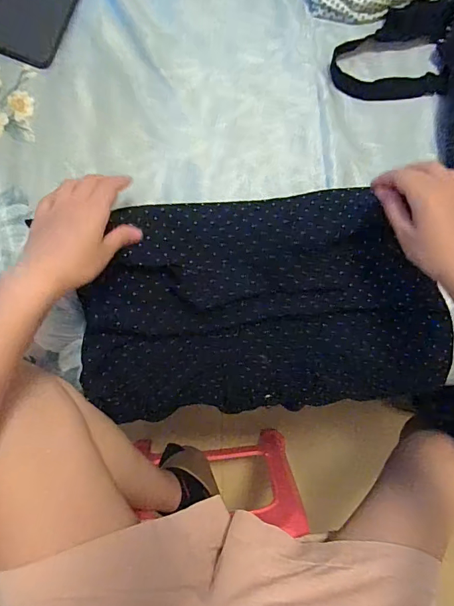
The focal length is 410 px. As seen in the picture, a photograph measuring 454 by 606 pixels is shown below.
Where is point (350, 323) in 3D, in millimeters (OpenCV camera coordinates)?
(141, 25, 462)

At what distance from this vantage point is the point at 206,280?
17.35 inches

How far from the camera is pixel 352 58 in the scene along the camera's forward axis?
1.736 ft

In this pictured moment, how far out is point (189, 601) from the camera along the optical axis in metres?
0.378

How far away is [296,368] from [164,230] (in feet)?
0.703

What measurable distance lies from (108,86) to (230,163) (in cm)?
16.2

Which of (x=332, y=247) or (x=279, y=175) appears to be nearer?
(x=332, y=247)

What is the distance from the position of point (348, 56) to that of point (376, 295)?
30.1 centimetres

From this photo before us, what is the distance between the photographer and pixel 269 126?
516 mm

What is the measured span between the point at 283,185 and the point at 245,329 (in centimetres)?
18.2

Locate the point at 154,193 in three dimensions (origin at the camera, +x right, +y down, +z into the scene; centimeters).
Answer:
(-8.1, -12.2, 48.8)

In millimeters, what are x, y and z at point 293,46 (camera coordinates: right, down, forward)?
(82, -309, 530)

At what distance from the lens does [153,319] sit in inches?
17.62

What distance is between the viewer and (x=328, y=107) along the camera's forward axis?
520 mm

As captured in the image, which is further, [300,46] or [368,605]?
[300,46]

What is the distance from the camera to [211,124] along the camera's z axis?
51.0cm

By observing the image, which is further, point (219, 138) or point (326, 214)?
point (219, 138)

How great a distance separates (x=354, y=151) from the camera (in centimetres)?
51.6

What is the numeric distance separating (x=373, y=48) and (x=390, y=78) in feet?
0.142

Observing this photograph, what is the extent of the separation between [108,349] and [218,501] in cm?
23.9

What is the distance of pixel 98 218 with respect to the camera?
38.4 cm
